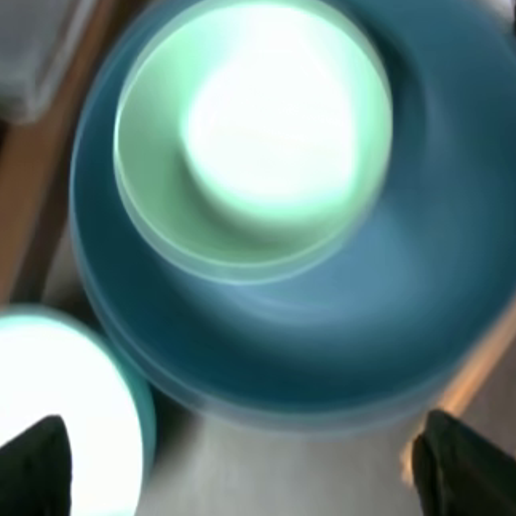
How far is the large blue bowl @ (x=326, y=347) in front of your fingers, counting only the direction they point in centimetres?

13.9 cm

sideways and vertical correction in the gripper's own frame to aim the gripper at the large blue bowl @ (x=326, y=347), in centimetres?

right 4.3 cm and down 6.7 cm

